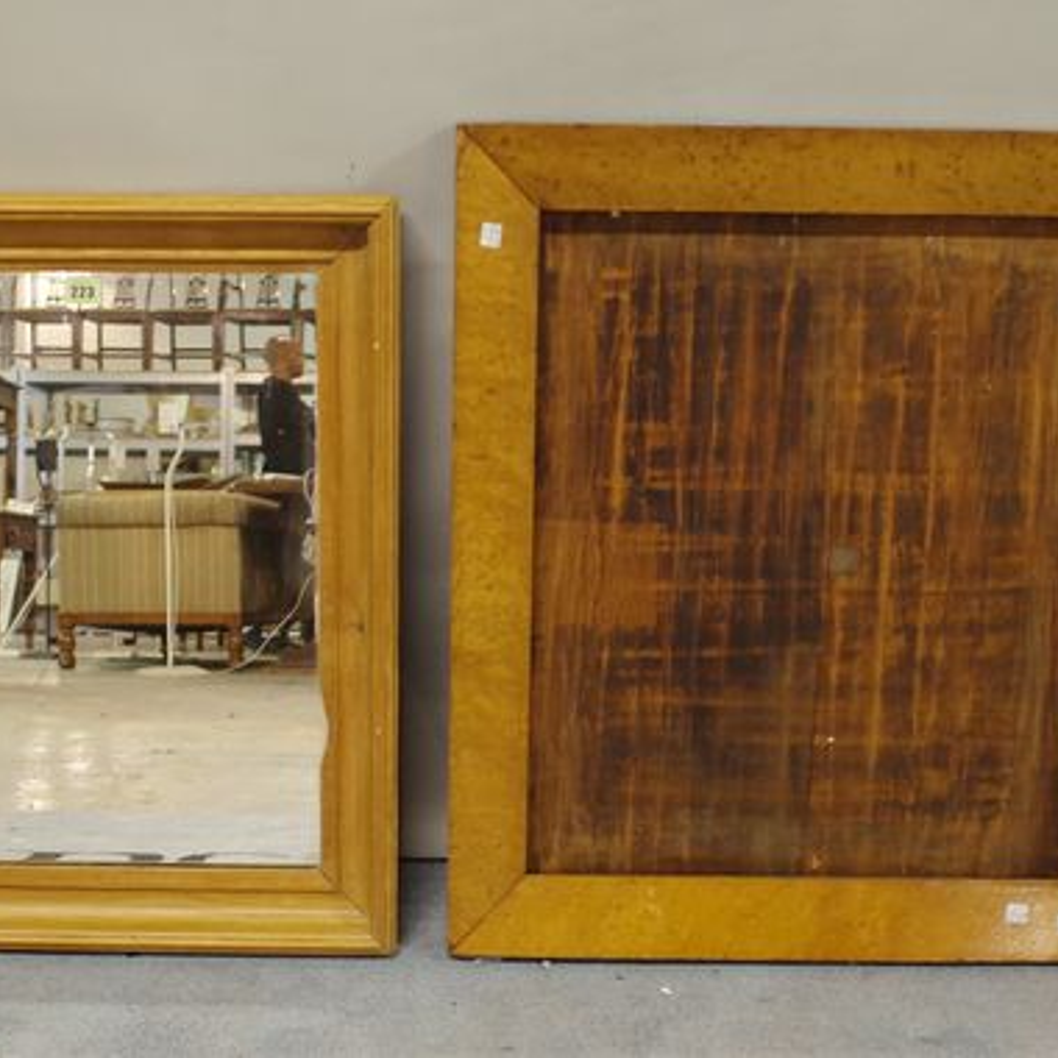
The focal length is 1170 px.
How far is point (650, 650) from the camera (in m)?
1.055
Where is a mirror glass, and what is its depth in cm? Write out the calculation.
Position in the image: (82, 566)
Edge pixels: (48, 277), (115, 861)
Size in the image = √((115 − 48)² + (861 − 277)²) = 588 px
True size ≈ 55.0 cm
Distance from the camera = focal length × true size ÷ size in the image = 1170 × 55.0 ÷ 588 = 109.4 cm
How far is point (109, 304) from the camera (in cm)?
104.8
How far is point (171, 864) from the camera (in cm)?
109.0
